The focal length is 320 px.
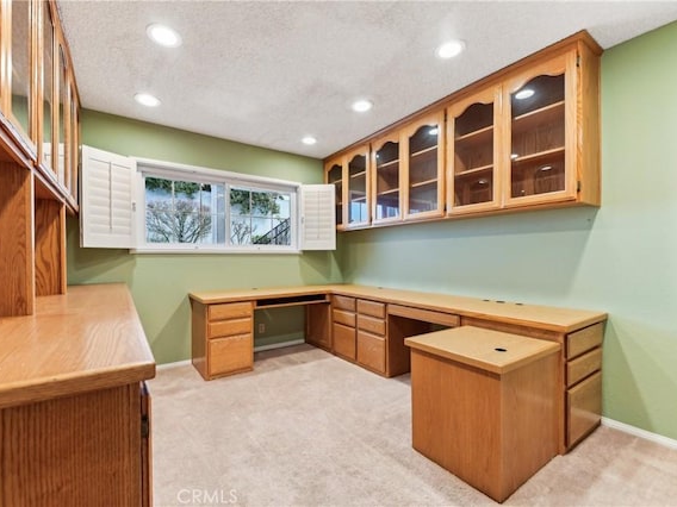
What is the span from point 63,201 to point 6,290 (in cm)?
121

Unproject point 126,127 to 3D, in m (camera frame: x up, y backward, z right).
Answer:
(1.23, -3.07, -2.07)

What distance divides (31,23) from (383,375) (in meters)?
3.22

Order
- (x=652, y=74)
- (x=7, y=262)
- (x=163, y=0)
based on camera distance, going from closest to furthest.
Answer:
(x=7, y=262) < (x=163, y=0) < (x=652, y=74)

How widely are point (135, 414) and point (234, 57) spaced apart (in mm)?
2274

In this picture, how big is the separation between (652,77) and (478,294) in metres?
1.87

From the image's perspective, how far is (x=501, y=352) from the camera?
1725mm

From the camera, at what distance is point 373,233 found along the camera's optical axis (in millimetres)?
4173

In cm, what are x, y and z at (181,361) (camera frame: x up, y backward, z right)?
(-114, -334, -166)

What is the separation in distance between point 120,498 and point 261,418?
177 centimetres

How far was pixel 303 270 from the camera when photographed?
4.28m

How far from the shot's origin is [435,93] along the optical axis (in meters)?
2.75

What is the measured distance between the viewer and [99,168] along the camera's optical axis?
2.75 m

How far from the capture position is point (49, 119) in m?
1.49

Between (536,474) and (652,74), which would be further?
(652,74)

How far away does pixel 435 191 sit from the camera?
298 cm

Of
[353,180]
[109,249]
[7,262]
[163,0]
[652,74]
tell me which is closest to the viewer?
[7,262]

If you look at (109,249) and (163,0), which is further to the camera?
(109,249)

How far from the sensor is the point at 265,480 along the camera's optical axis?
1.67 meters

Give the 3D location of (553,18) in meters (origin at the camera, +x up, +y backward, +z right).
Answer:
(1.36, -1.91, 1.24)

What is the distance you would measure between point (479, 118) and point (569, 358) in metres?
1.86

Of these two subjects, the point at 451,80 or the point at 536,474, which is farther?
the point at 451,80

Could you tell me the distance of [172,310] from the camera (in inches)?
130
